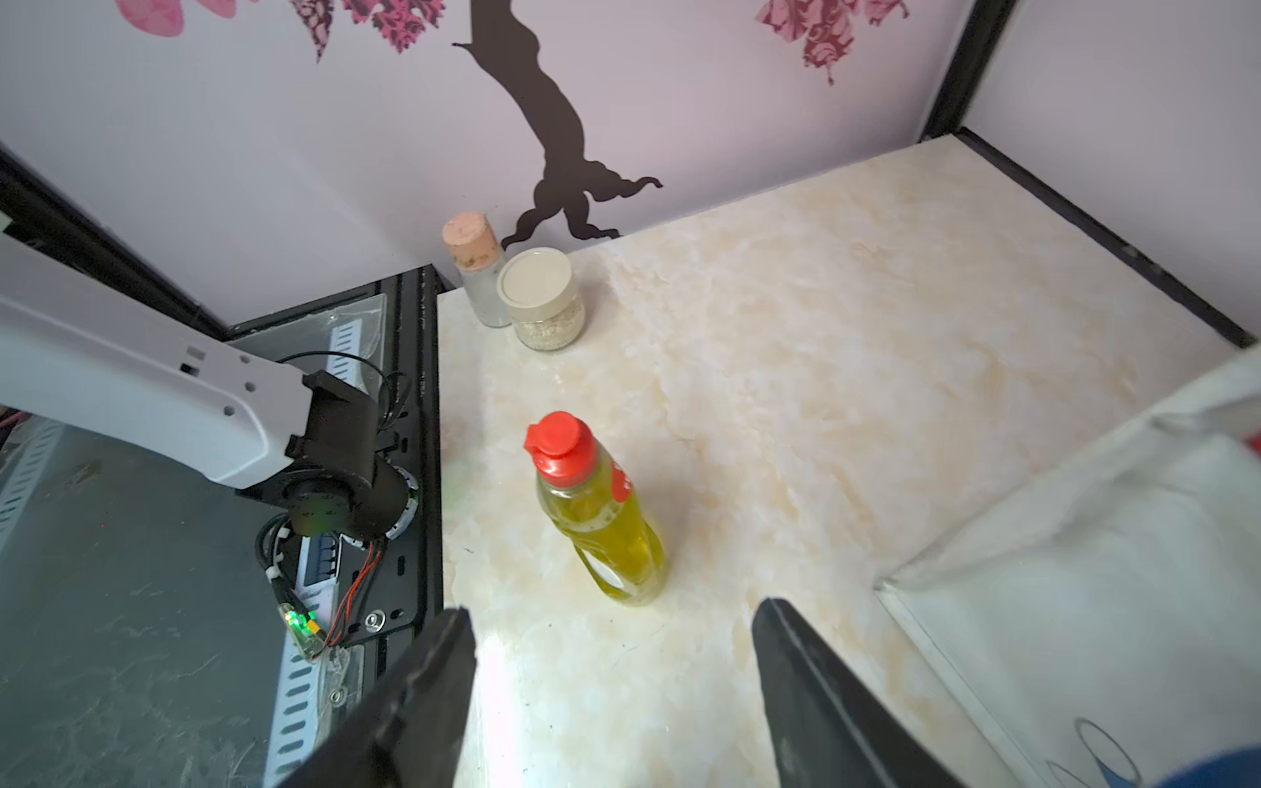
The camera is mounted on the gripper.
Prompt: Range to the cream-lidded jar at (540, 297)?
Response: 43.2 centimetres or so.

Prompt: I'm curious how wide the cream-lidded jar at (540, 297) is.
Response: About 7.2 centimetres, judging by the image.

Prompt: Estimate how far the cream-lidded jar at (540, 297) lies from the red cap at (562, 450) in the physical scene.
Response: I get 26.6 centimetres.

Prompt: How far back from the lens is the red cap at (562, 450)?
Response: It's roughly 19.2 centimetres from the lens.

